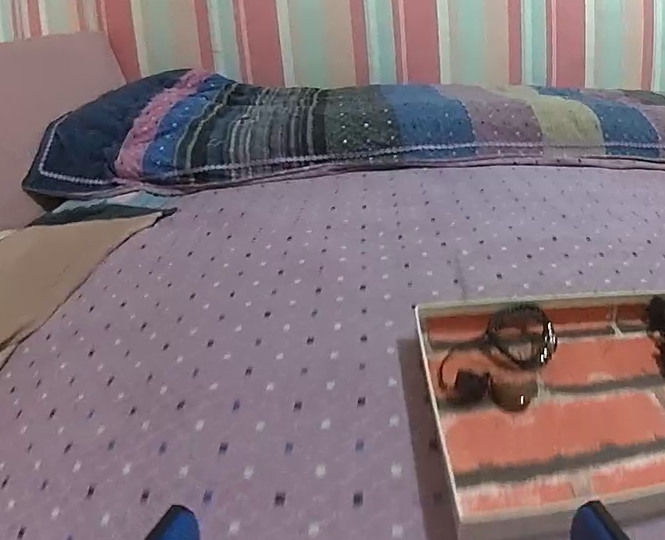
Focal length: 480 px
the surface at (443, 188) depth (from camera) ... 89.0 cm.
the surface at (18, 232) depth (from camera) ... 87.0 cm.
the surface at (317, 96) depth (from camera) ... 133.3 cm.
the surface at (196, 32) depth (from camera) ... 155.6 cm.
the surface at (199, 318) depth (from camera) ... 54.4 cm.
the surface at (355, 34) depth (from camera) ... 153.5 cm.
